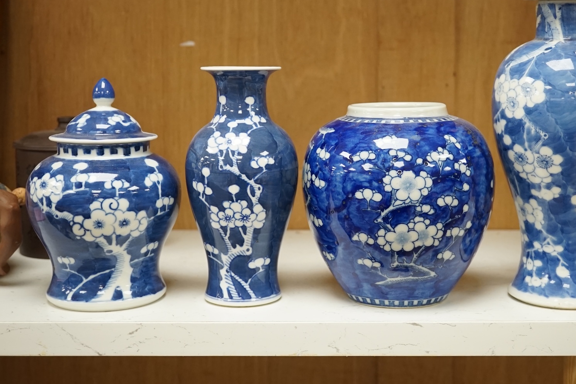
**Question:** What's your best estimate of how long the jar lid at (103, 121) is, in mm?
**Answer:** About 104 millimetres, I think.

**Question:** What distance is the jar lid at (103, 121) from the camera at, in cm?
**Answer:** Maybe 106.9 centimetres.

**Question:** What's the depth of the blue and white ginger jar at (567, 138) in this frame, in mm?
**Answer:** Looks like 1028 millimetres.

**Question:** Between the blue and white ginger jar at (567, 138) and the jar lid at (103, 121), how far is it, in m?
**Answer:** ~0.440 metres

